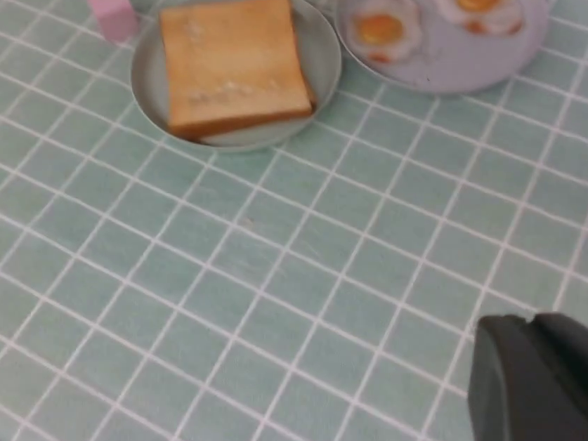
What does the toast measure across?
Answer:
0.110 meters
